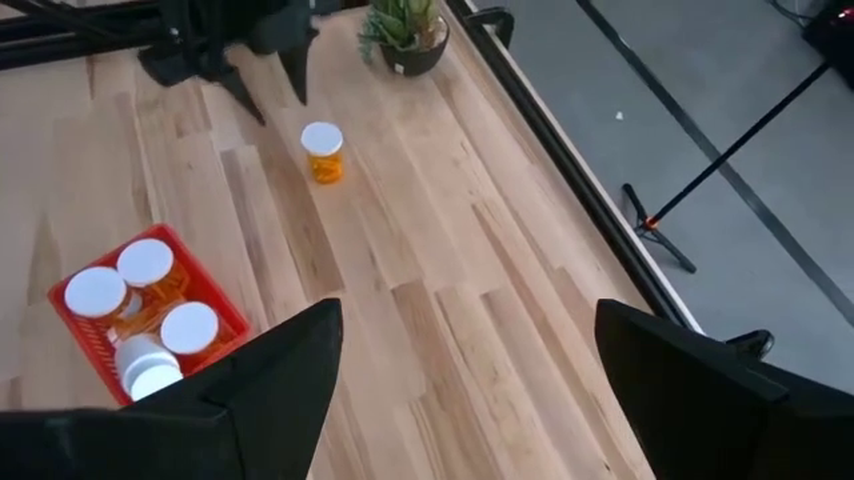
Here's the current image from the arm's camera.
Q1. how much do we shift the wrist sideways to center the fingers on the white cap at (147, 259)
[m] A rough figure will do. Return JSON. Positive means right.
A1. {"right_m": -0.25}

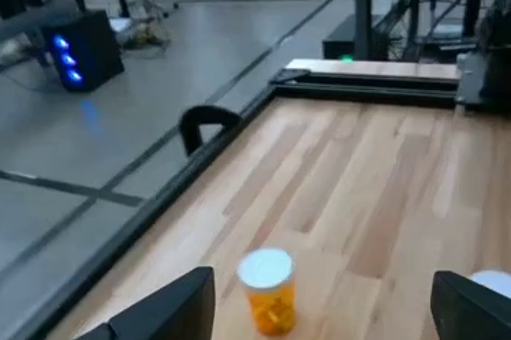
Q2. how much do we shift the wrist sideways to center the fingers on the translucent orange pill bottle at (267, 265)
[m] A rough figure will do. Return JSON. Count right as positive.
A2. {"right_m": -0.03}

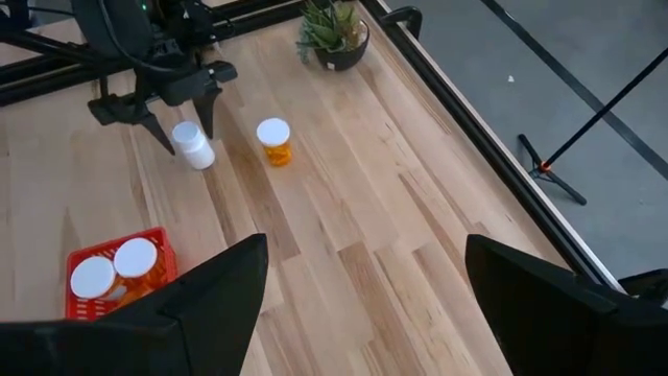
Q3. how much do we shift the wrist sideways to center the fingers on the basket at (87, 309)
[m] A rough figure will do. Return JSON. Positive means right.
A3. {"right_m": -0.30}

